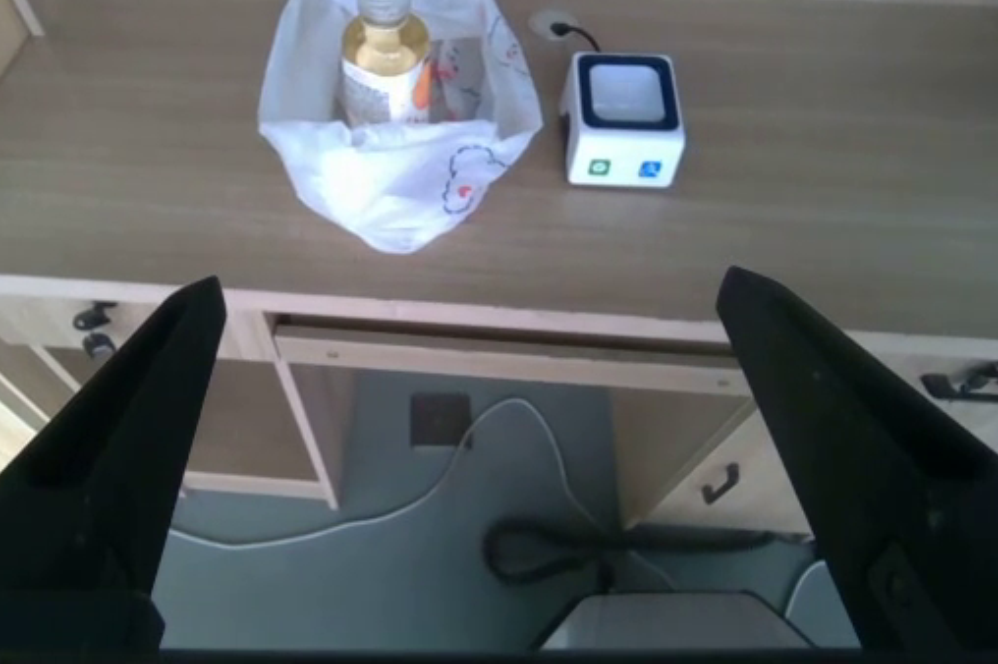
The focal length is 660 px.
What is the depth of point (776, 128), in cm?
65.3
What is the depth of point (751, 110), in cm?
66.8
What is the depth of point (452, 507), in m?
1.16
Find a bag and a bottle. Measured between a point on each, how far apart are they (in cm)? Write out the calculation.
Bag: at (393, 179), depth ≈ 50.3 cm
Bottle: at (384, 36), depth ≈ 48.7 cm
Offset in the image plane ≈ 10.4 cm
Depth offset = 50.3 − 48.7 = 1.6 cm
Total distance = √(offset in the image plane² + depth offset²) = √(10.4² + 1.6²) = 10.5 cm
